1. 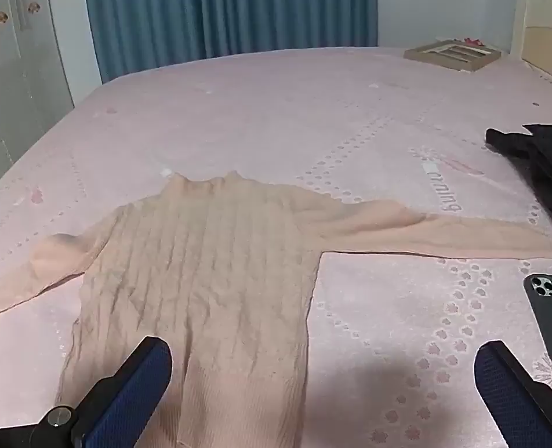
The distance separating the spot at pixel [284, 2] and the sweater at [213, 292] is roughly 207.8 centimetres.
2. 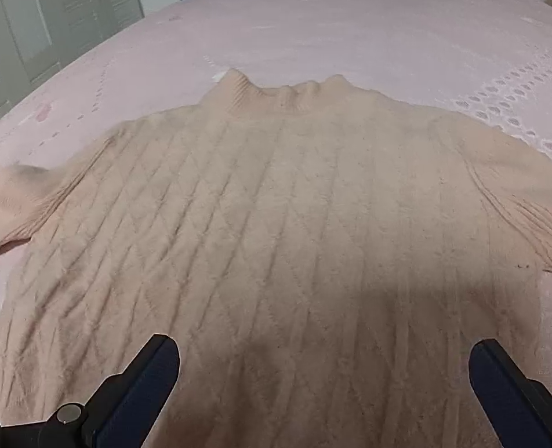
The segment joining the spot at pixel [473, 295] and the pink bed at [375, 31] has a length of 48.3 centimetres.
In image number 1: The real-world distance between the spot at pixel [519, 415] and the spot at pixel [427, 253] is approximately 43.6 centimetres.
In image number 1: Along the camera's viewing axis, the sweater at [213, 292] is 46.0 centimetres out.
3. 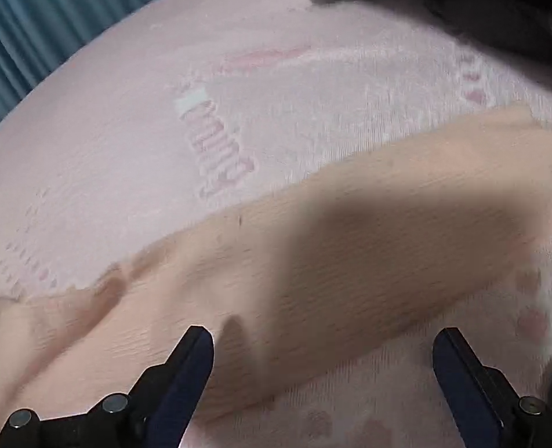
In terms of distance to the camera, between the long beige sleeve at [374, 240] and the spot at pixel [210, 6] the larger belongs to the spot at pixel [210, 6].
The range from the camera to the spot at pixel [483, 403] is 6.6 centimetres.
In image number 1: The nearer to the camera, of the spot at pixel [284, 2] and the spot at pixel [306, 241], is the spot at pixel [306, 241].
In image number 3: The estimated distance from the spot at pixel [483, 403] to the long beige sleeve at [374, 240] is 8.3 centimetres.
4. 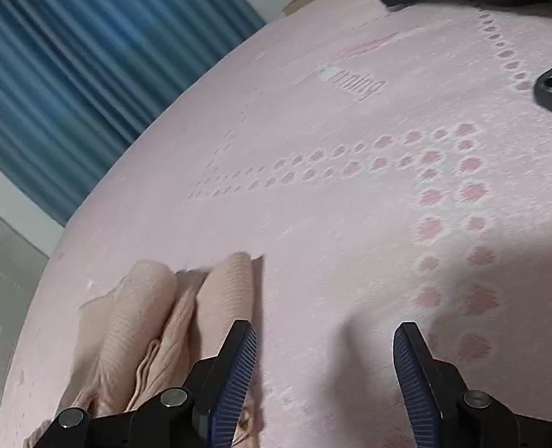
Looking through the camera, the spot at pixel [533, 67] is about 21.9 centimetres away.
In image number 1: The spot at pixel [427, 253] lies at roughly 47.6 centimetres from the camera.
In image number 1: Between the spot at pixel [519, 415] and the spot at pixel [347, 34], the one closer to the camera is the spot at pixel [519, 415].
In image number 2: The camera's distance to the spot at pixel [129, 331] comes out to 17.6 centimetres.
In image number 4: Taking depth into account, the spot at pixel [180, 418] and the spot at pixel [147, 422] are 0.8 centimetres apart.
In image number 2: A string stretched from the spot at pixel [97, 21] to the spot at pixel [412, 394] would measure 233.8 centimetres.
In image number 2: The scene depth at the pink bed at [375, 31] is 49.4 centimetres.
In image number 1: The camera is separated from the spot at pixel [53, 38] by 198.7 centimetres.
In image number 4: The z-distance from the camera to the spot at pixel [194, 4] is 179.5 centimetres.
